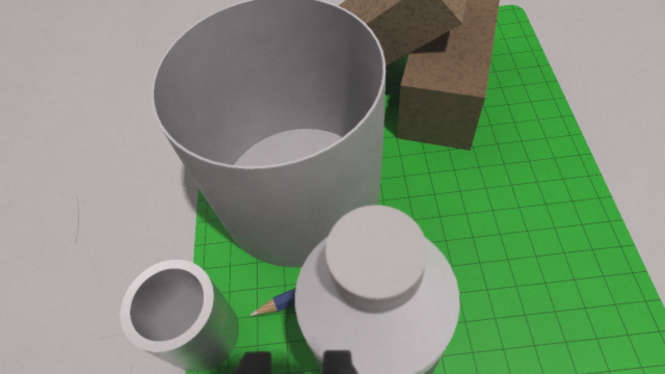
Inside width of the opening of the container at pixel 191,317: 34 mm
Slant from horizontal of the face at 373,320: 57°
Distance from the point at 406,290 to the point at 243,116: 200 mm
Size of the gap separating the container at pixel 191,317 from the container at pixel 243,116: 28 mm
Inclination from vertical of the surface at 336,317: 33°
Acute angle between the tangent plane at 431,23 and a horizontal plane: 90°
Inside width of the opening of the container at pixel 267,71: 104 mm
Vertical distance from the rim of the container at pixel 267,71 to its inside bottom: 105 mm
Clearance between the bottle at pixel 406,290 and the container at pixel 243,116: 26 mm
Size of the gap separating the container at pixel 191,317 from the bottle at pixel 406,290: 44 mm
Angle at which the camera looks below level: 58°
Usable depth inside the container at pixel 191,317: 49 mm
